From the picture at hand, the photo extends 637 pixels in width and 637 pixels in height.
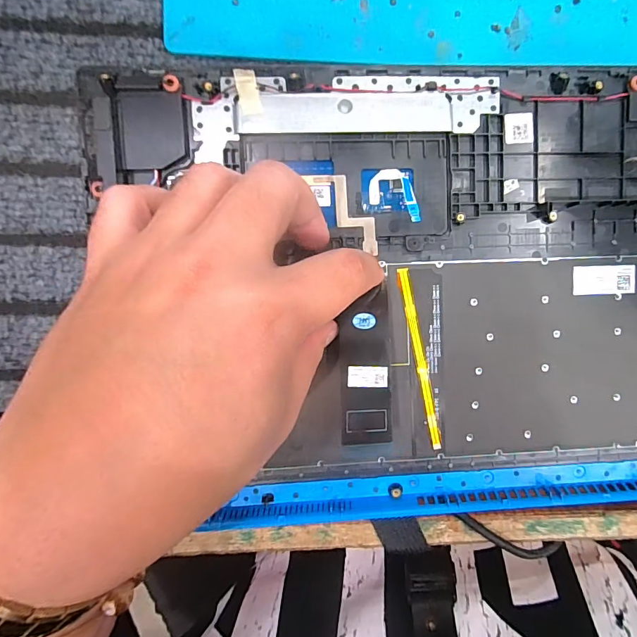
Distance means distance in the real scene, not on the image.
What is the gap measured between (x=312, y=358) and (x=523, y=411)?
0.126 m

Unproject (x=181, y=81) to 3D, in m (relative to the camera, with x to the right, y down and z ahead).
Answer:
(-0.066, -0.119, 0.214)

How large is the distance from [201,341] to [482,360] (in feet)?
0.511

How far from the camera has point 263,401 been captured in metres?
0.135

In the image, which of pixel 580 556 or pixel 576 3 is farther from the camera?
pixel 580 556

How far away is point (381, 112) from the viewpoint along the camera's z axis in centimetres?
20.8

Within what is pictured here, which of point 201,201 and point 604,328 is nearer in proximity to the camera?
point 201,201

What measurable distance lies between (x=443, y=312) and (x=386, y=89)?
0.121 m

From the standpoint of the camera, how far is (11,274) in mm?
236

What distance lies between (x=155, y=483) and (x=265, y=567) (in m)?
0.214

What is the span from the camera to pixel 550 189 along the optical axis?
20.8 cm

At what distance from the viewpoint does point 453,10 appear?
20.5 centimetres

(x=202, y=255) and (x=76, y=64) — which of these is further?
(x=76, y=64)

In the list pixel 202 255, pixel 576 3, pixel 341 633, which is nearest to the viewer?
pixel 202 255

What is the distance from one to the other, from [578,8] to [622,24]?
26mm

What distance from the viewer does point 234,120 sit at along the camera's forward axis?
216mm

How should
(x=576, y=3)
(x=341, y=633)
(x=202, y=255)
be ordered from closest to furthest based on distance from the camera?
(x=202, y=255) → (x=576, y=3) → (x=341, y=633)

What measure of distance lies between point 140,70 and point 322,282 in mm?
160

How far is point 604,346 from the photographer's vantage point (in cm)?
21.3

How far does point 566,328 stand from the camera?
8.40 inches

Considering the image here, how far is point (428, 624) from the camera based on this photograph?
0.807 ft

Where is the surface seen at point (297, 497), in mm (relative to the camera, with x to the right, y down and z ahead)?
(-10, 98, 233)

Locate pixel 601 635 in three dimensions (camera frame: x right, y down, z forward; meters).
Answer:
(0.164, 0.183, 0.222)
